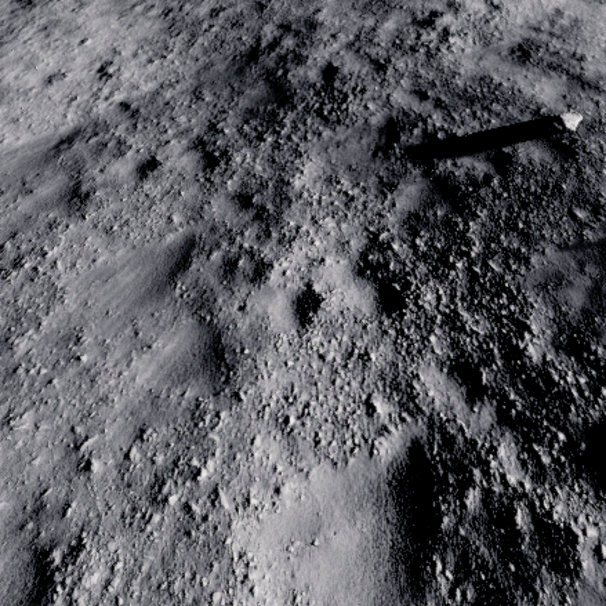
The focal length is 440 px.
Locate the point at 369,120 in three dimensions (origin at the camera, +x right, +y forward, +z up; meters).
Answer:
(1.22, 7.67, 3.31)

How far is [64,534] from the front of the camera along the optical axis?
4.09m

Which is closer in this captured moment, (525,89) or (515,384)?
(515,384)

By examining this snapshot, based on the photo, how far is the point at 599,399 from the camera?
172 inches

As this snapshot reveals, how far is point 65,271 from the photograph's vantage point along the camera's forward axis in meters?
6.24

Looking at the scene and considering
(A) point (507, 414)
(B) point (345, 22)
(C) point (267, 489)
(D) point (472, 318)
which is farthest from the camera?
(B) point (345, 22)

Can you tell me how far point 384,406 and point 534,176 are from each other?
4505 millimetres

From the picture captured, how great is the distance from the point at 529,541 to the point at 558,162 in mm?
5481

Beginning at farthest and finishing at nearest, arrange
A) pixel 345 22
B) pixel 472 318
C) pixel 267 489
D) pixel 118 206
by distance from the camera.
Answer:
pixel 345 22
pixel 118 206
pixel 472 318
pixel 267 489

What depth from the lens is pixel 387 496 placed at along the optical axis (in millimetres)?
3942

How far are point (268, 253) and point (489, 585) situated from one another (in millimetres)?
4189

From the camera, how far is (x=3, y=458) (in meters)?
4.63

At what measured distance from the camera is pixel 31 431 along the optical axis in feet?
15.7

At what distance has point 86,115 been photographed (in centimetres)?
875

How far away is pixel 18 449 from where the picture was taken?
467 cm

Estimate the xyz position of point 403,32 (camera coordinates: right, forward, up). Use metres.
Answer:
(2.29, 9.34, 6.13)

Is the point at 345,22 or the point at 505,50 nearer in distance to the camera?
the point at 505,50

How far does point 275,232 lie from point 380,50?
5.68 metres

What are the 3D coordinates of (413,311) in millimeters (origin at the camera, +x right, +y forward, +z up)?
(1330, 5173, -88)

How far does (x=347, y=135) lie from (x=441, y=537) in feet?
20.2

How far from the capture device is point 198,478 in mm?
4188

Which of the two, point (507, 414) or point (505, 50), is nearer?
point (507, 414)

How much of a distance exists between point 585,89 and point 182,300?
805 centimetres
